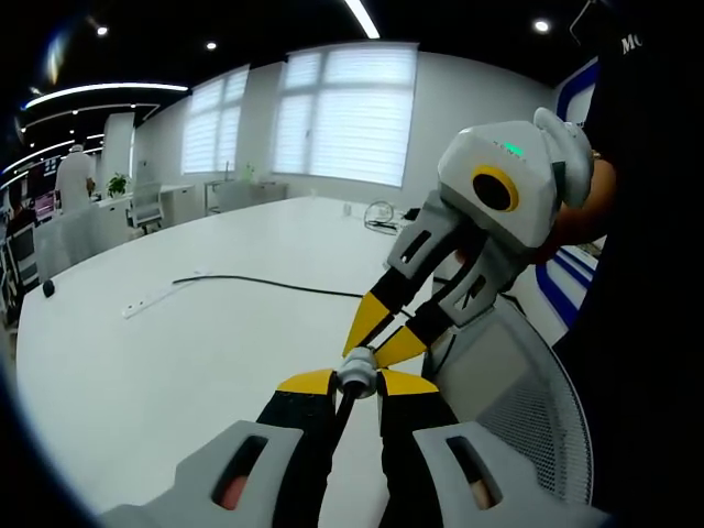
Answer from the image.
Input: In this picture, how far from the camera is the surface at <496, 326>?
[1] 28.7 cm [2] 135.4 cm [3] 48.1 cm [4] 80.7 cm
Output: [1] 28.7 cm
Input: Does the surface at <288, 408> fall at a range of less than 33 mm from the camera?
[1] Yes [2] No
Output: [2] No
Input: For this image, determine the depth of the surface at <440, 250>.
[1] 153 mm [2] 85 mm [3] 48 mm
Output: [1] 153 mm
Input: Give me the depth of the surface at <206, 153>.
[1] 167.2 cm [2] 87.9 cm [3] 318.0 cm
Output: [3] 318.0 cm
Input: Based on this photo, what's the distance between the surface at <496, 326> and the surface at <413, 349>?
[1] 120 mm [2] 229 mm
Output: [2] 229 mm
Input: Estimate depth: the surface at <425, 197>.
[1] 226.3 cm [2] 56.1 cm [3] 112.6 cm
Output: [1] 226.3 cm
